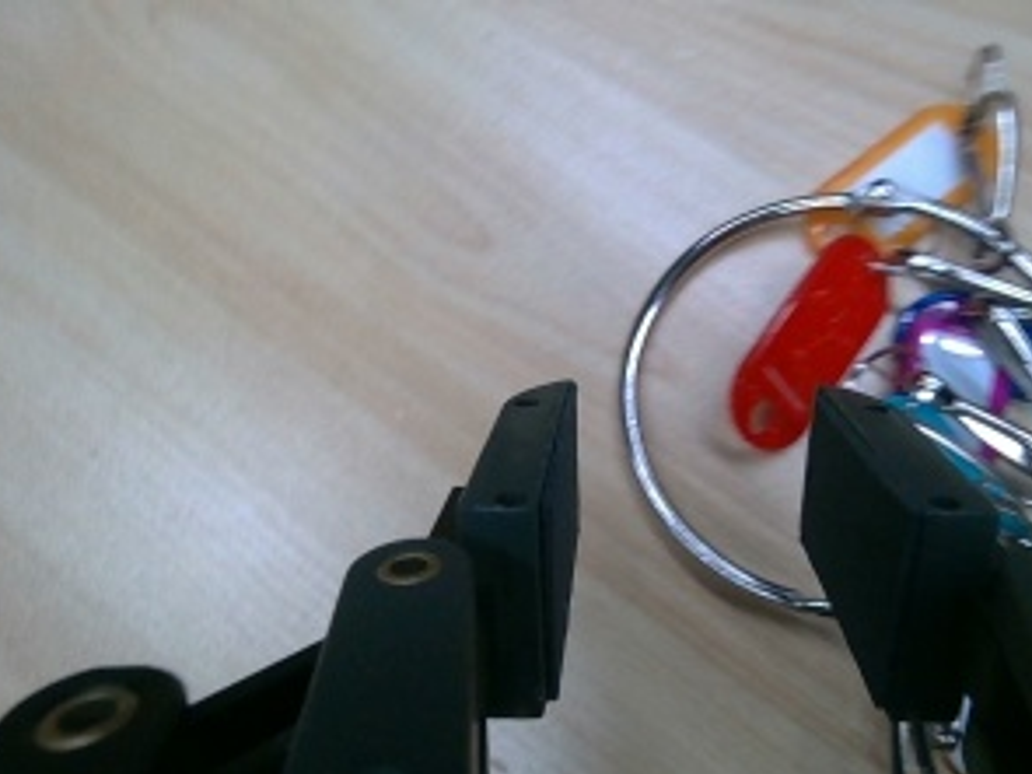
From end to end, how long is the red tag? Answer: 4.5 cm
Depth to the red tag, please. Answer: 14.6 cm
